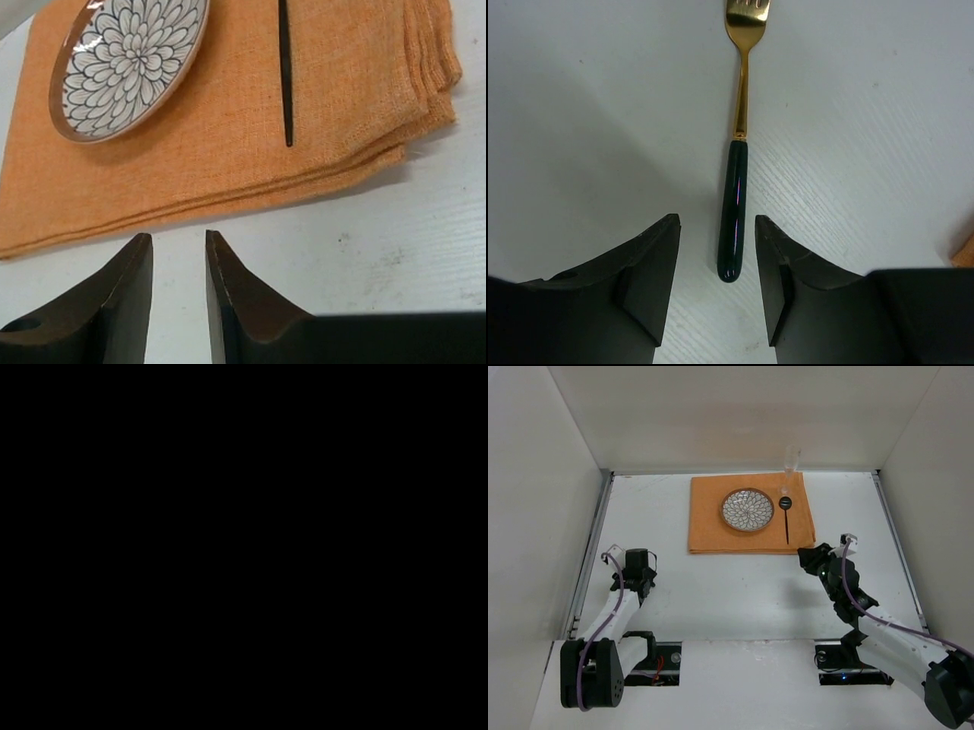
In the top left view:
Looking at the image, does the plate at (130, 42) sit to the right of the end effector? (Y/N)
N.

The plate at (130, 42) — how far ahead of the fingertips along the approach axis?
It's 12.2 inches.

